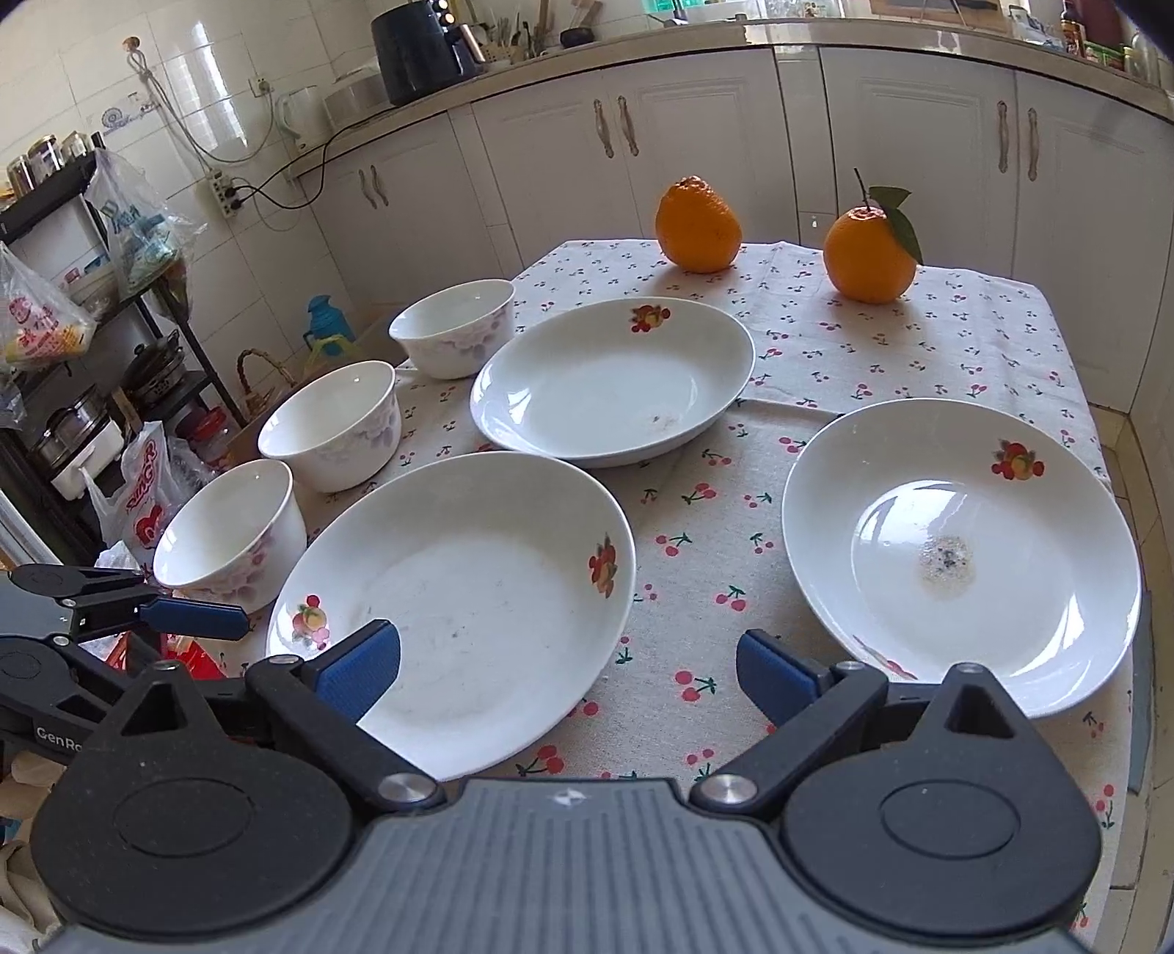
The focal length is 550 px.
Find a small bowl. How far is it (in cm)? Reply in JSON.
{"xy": [450, 332], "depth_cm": 38.5}
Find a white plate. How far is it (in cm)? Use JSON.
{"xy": [931, 561], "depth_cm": 20.9}
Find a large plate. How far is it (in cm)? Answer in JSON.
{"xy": [507, 604], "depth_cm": 25.6}
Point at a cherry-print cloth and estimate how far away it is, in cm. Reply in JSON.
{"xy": [666, 707], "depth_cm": 20.5}
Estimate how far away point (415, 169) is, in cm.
132.0
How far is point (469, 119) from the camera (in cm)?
112.1
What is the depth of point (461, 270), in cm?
153.8
